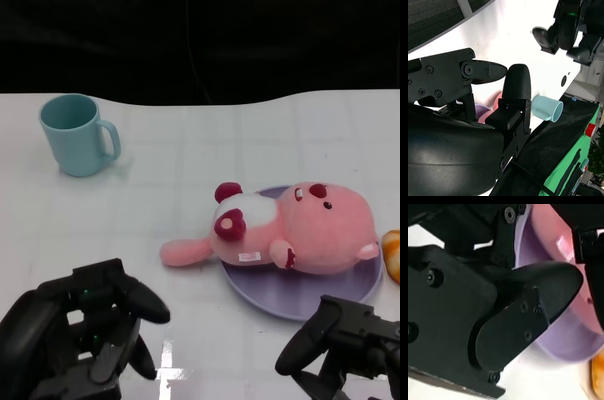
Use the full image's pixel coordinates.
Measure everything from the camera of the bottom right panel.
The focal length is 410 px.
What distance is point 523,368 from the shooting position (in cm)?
41.2

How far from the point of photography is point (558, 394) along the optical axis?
17.82 inches

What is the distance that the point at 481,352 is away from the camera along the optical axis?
101 millimetres

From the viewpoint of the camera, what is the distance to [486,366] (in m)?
0.10

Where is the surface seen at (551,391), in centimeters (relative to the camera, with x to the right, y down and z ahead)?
(4.9, 9.6, 44.4)

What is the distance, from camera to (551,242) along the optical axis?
1.254 feet

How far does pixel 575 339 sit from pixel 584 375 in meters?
0.06

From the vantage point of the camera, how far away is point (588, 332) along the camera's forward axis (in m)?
0.46

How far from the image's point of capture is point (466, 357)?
3.92 inches

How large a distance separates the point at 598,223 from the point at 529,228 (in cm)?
26.3

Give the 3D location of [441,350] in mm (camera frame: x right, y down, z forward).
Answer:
(-13, 10, 94)

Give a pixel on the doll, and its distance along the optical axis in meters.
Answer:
(556,230), 0.379 meters

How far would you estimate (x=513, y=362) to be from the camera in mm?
403
